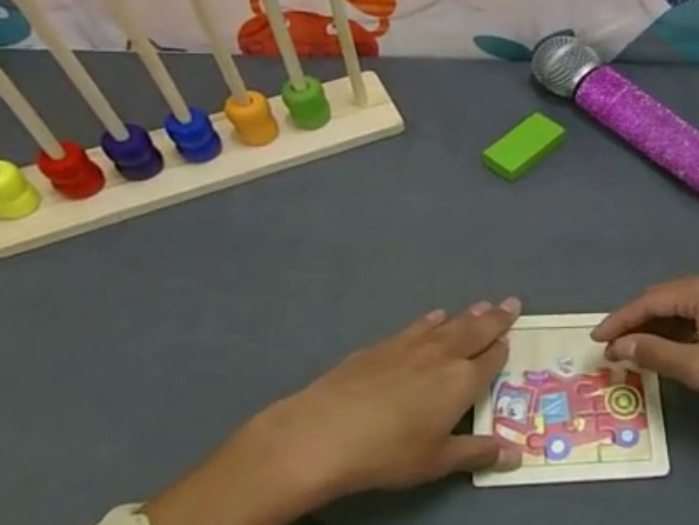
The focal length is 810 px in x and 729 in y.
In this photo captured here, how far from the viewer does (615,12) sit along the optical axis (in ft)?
1.917

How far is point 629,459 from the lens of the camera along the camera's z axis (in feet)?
1.499

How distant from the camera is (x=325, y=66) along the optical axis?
2.313ft

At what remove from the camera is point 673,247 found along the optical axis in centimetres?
52.1

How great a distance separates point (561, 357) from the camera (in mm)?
499

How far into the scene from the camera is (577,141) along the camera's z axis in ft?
1.934

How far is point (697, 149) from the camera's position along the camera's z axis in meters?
0.521

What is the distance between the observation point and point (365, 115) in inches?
24.89

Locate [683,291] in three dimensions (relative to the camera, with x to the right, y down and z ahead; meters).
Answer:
(0.174, 0.021, 0.412)

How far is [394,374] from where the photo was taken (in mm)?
436
